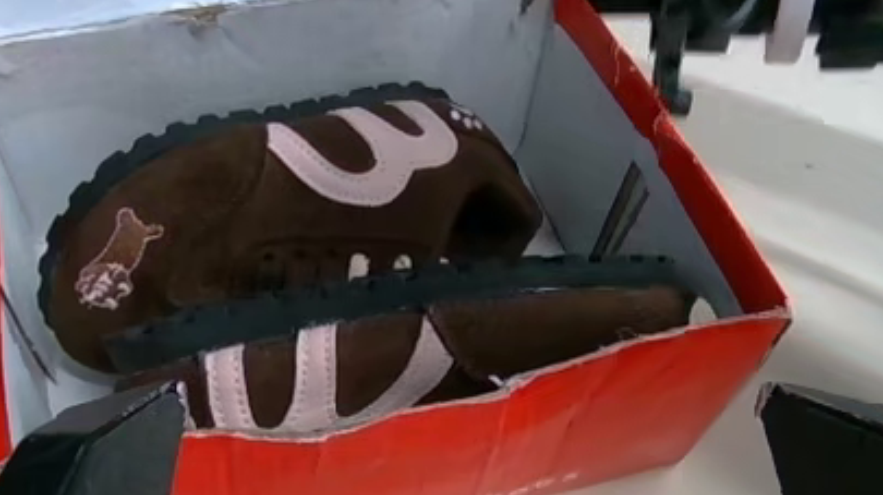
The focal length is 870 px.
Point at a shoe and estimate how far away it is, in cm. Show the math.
Pixel: (378, 182)
Endpoints: (41, 276), (503, 148)
Size in pixels = √((503 - 41)² + (276 - 148)²) = 479 px
Actual size ≈ 15.1 cm
Distance from the camera = focal length · actual size / size in pixels = 870 · 15.1 / 479 = 27.4 cm
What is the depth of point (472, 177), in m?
0.276
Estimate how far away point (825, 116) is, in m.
0.394
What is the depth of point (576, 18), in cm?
28.8
